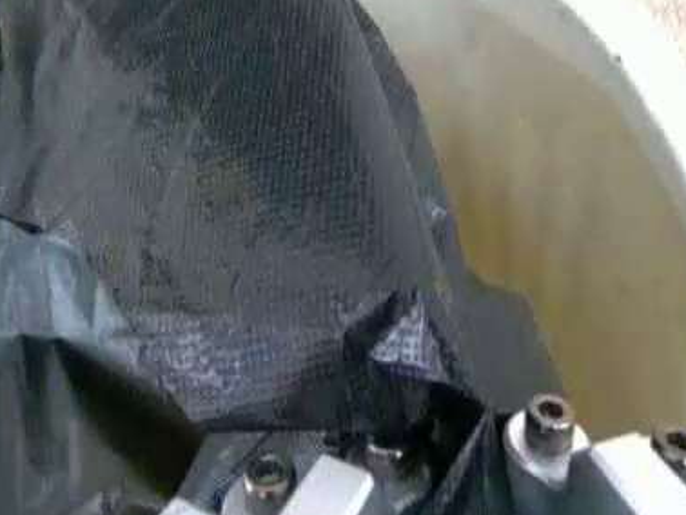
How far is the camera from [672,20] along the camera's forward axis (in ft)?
1.364

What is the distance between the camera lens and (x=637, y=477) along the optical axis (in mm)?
78

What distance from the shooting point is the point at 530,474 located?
0.299 ft

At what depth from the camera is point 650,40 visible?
14.5 cm

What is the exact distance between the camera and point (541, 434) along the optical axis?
0.093m

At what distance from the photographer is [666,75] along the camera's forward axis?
14.1cm
